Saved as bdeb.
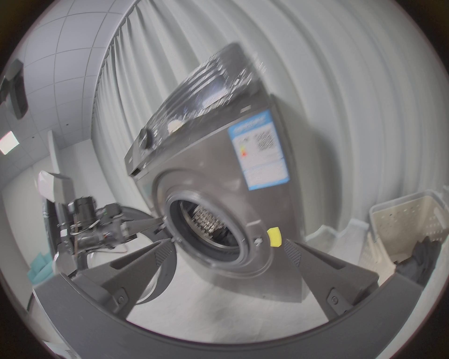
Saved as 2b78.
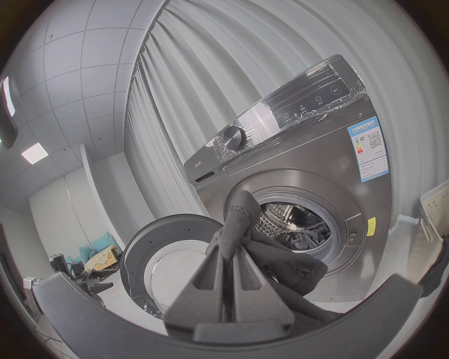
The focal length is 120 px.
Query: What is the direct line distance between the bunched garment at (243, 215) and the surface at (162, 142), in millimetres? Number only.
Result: 1536
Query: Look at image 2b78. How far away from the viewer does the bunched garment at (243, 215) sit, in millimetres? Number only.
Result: 84
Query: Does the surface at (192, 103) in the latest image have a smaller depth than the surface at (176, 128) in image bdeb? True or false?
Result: False.
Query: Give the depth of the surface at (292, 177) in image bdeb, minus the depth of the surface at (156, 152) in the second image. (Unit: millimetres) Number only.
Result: -1371
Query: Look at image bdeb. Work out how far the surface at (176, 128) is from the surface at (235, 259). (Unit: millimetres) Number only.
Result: 419
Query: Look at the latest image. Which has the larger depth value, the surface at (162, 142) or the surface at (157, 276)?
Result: surface at (162, 142)
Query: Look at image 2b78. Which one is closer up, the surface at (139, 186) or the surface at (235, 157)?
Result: surface at (235, 157)
